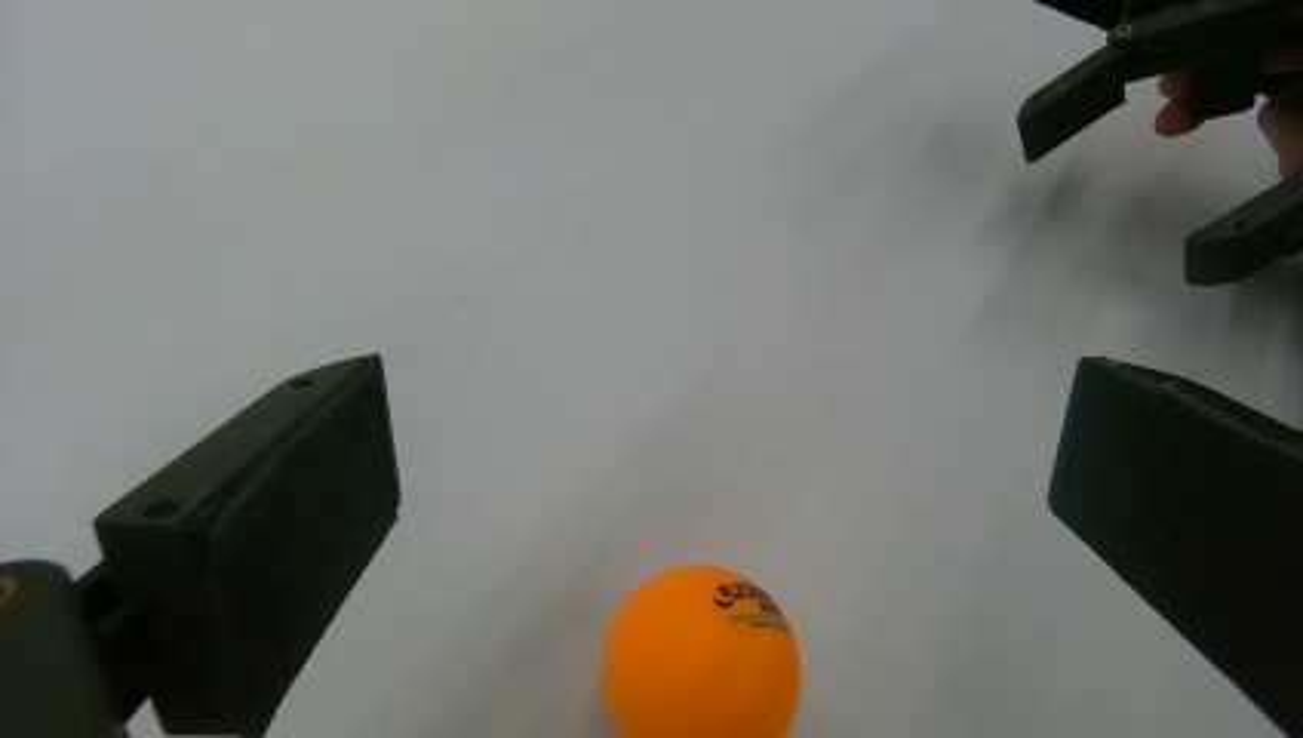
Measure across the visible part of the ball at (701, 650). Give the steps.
Real size ≈ 3.7 cm
Endpoints: (603, 650), (797, 650)
Size in pixels = 797 − 603 = 194 px
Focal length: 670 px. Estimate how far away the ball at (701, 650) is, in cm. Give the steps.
Depth = focal length × real size ÷ size in pixels = 670 × 3.7 ÷ 194 = 12.8 cm
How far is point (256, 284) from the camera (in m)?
0.199
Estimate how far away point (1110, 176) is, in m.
0.307
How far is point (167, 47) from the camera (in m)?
0.259
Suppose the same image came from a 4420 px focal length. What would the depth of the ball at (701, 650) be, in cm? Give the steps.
Depth = focal length × real size ÷ size in pixels = 4420 × 3.7 ÷ 194 = 84.3 cm
